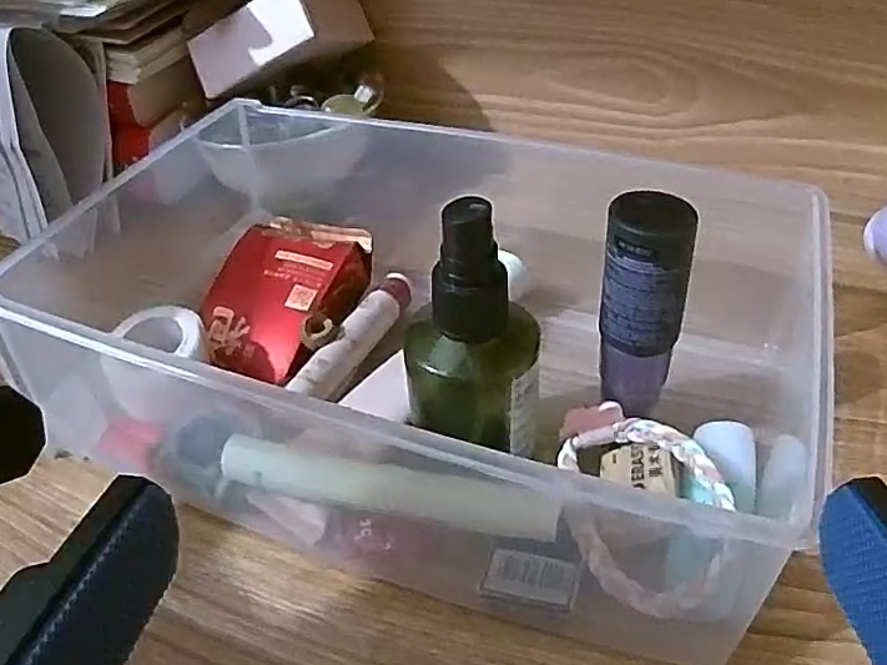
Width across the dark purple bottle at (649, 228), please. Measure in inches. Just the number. 1.0
